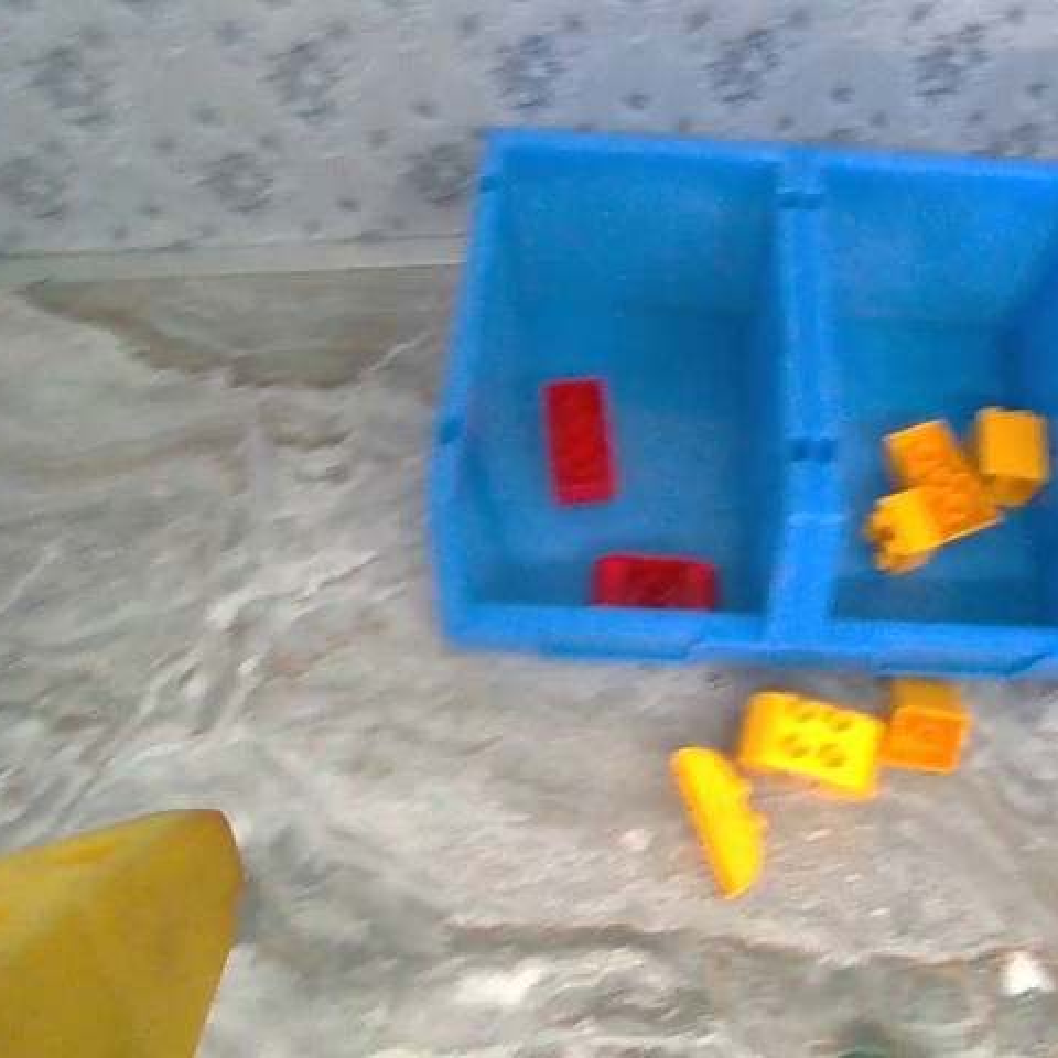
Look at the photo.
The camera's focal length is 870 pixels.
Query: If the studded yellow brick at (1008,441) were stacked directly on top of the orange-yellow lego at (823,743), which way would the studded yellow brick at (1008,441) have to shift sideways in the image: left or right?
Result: left
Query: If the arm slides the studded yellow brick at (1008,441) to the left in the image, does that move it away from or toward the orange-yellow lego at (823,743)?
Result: toward
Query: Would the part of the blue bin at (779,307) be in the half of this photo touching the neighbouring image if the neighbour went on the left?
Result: no
